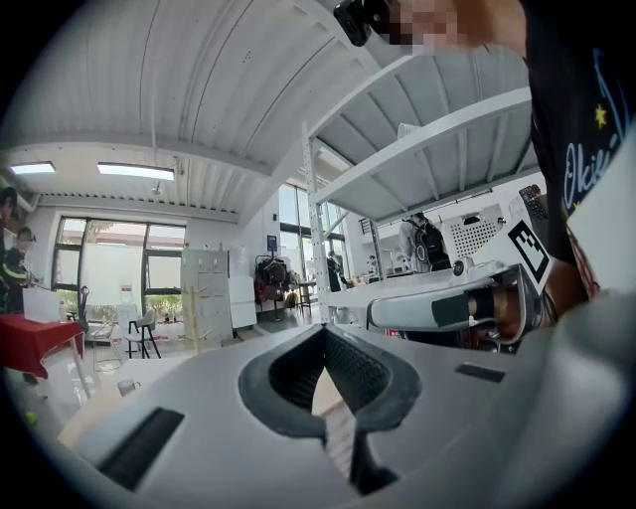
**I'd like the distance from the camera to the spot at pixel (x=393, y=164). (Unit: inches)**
Approximately 18.6 inches

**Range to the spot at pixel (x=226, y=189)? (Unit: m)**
Approximately 2.501 metres

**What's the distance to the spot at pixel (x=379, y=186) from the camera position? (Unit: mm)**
Approximately 598 millimetres

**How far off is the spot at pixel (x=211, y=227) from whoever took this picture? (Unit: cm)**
Approximately 306.0 centimetres

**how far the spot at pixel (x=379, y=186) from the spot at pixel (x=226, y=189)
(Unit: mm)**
Approximately 2961 millimetres

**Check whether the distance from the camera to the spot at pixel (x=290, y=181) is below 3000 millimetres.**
No

